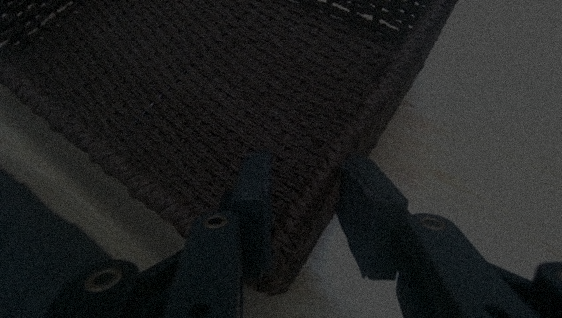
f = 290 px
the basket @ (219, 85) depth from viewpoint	0.229m
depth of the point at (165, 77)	0.234m
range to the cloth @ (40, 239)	0.207m
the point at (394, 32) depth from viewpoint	0.250m
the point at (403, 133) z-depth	0.235m
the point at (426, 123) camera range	0.237m
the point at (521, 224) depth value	0.196m
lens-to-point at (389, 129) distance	0.238m
